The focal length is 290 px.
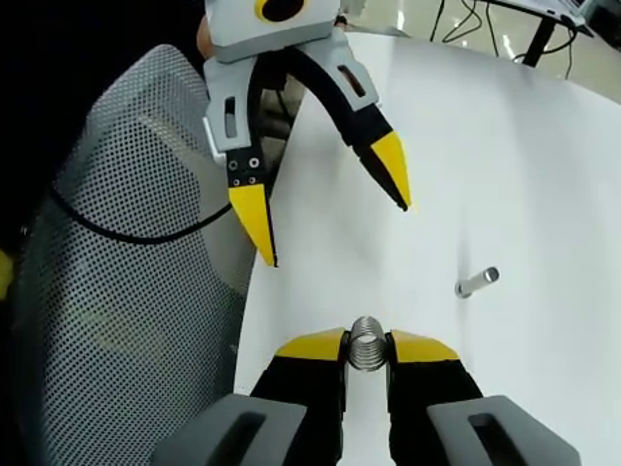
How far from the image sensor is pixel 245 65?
0.15 m

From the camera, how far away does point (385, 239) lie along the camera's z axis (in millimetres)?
251

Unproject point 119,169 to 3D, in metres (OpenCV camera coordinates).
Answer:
(-0.139, -0.040, 0.168)

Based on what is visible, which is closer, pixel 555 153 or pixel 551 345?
pixel 551 345

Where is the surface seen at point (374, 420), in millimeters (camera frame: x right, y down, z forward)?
(44, 155, 194)

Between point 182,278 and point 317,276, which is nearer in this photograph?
point 182,278

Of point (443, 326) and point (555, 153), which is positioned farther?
point (555, 153)

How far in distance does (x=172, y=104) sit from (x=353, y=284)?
0.21 metres

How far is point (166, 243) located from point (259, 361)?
4.76 inches

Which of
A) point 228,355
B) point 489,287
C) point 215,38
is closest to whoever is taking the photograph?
point 215,38

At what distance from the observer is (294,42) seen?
0.484ft

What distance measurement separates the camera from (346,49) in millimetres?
160

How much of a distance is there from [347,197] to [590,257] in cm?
29.1

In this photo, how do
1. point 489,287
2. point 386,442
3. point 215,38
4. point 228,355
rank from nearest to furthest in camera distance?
point 215,38 < point 386,442 < point 489,287 < point 228,355

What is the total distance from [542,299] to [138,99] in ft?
1.27

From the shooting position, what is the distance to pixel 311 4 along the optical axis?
0.12 m

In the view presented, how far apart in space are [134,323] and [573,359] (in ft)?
1.28

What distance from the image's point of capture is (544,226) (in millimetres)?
231

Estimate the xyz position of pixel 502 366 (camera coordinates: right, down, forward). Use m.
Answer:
(0.161, 0.124, 0.191)

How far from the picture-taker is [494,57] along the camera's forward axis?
1.129ft

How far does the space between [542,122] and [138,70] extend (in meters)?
0.47

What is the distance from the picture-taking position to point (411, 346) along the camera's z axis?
9.4cm

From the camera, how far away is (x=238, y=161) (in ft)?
0.51
